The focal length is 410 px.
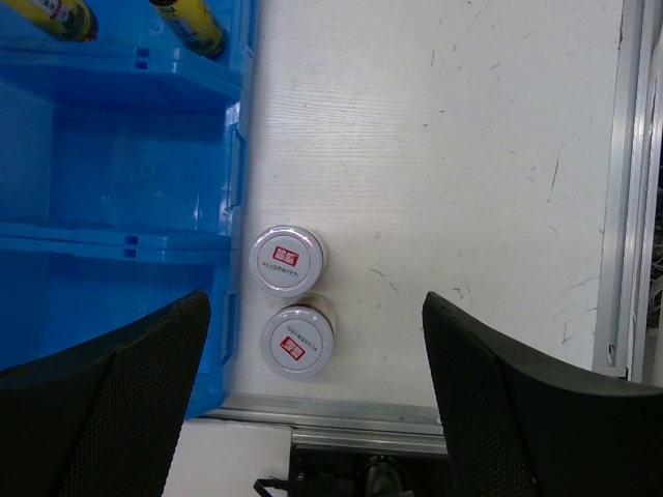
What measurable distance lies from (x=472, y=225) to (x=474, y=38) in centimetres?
19.1

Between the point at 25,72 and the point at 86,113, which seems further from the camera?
the point at 86,113

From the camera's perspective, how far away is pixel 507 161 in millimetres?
416

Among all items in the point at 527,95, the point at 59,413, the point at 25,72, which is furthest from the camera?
the point at 527,95

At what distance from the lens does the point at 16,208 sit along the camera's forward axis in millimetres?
401

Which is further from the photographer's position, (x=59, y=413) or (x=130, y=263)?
(x=130, y=263)

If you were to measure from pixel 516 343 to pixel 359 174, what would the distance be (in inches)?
13.69

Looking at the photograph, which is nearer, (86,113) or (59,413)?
(59,413)

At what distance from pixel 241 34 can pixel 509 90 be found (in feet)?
0.89

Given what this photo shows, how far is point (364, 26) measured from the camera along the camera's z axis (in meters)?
0.42

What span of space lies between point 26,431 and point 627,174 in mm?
522

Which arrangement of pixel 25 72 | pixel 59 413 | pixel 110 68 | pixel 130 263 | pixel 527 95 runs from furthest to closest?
pixel 130 263
pixel 527 95
pixel 25 72
pixel 110 68
pixel 59 413

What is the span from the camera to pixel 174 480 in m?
0.45

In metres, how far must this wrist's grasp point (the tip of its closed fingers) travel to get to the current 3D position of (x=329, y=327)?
0.20

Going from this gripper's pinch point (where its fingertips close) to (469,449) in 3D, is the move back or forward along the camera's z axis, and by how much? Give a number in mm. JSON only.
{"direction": "back", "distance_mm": 52}

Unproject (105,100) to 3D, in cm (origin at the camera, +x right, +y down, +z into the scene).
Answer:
(-23.0, -15.6, 40.7)

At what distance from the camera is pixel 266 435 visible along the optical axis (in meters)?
0.44

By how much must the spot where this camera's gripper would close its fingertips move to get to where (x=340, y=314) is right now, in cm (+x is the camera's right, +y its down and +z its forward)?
(1.5, 4.7, 28.4)

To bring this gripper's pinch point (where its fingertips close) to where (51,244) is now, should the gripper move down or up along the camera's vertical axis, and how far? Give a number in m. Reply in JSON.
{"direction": "up", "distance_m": 0.025}

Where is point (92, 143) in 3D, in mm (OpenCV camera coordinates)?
(-259, -121, 435)

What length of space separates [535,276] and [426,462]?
228 millimetres

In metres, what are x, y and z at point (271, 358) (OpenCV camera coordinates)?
(-0.050, 0.088, 0.342)

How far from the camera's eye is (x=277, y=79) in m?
0.43

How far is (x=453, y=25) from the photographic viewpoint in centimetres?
41.3

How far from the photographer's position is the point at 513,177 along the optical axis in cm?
41.7

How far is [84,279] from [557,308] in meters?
0.51

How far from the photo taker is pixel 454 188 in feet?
1.38
